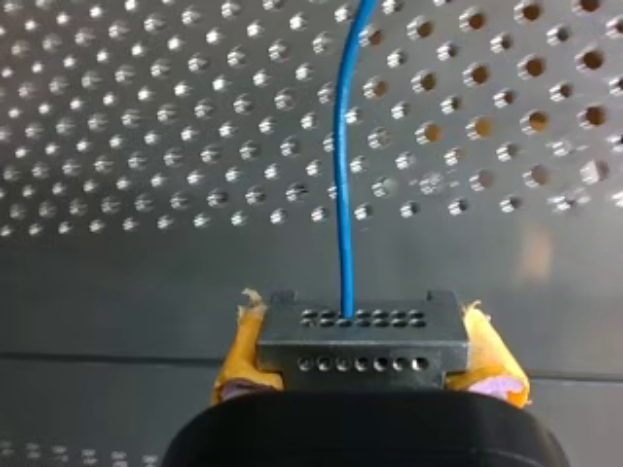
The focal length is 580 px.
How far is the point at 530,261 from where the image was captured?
0.727 feet

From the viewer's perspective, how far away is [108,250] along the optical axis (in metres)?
0.300

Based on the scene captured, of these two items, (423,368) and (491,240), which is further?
(491,240)

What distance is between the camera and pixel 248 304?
0.895ft

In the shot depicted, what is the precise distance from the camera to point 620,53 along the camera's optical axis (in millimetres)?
201

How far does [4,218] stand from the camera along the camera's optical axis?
32.3cm

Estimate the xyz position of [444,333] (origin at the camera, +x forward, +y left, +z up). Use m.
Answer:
(0.107, -0.025, -0.019)

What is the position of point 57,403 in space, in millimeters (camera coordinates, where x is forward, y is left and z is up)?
(327, 137, -93)

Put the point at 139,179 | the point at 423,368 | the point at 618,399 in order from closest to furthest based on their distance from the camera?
the point at 423,368, the point at 618,399, the point at 139,179

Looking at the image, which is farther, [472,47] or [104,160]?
[104,160]

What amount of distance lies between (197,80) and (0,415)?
227mm

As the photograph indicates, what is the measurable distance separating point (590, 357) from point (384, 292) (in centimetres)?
8.4

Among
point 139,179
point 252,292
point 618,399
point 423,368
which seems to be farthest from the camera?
point 139,179

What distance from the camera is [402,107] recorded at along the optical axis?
0.771 feet

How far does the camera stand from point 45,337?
32.4cm

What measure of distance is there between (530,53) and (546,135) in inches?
1.19

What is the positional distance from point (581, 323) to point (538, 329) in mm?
16

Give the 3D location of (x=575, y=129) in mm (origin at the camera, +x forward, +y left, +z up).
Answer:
(210, -96, 38)

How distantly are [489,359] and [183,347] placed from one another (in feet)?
0.677

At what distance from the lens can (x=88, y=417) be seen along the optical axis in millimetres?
320

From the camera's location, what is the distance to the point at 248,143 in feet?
0.859

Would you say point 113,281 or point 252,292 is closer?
point 252,292

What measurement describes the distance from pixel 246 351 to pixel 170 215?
179mm
